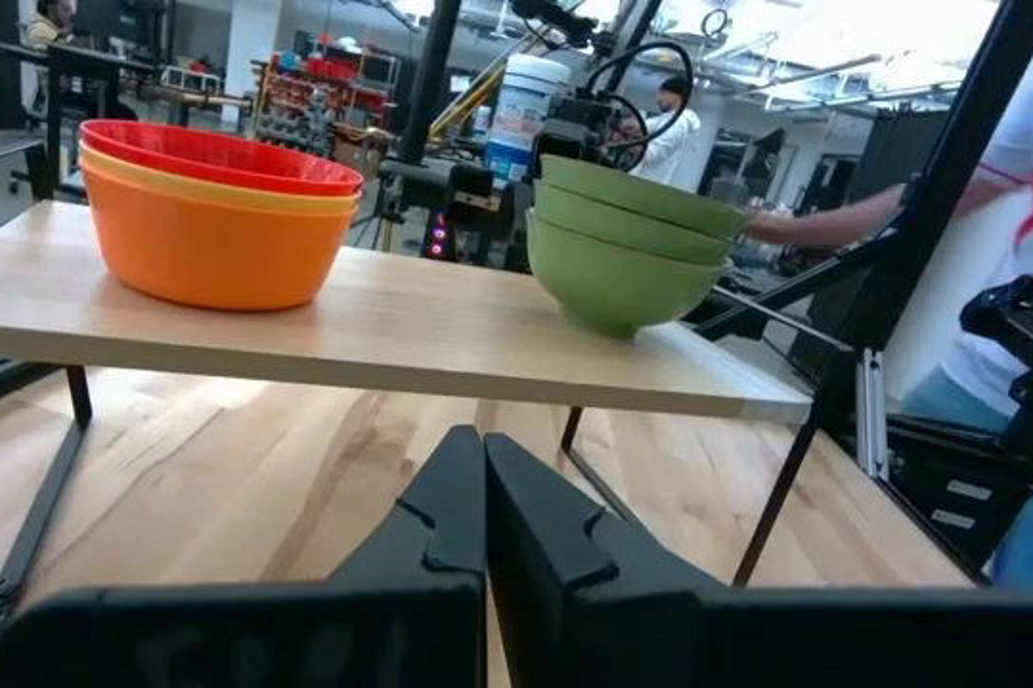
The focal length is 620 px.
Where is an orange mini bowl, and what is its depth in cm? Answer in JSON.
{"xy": [203, 255], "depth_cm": 24.9}
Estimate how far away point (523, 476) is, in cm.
8.5
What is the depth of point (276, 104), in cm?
340.8
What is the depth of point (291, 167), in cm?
33.0
